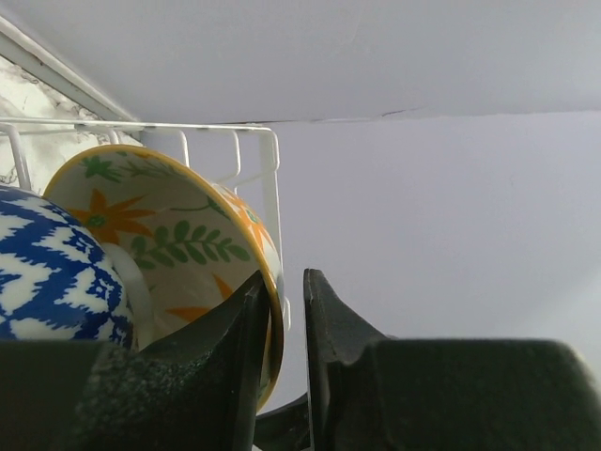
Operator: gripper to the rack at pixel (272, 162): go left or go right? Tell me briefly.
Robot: Pretty sure it's left.
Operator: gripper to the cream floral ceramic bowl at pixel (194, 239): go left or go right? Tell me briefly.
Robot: Pretty sure it's left.
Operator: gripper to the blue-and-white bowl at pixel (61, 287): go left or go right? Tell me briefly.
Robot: Pretty sure it's left.
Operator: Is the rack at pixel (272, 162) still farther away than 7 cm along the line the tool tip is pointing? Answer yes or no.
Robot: Yes
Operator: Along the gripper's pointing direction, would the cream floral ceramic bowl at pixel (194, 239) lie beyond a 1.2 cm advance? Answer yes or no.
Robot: Yes
